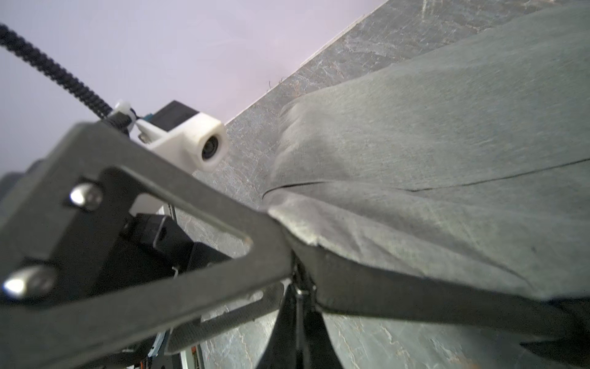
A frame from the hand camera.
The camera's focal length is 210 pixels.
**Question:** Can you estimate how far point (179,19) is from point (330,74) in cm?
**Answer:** Best guess: 26.0 centimeters.

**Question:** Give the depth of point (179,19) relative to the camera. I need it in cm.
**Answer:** Its depth is about 33.2 centimeters.

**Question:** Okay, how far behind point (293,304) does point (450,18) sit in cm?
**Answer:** Around 24.5 centimeters deeper.

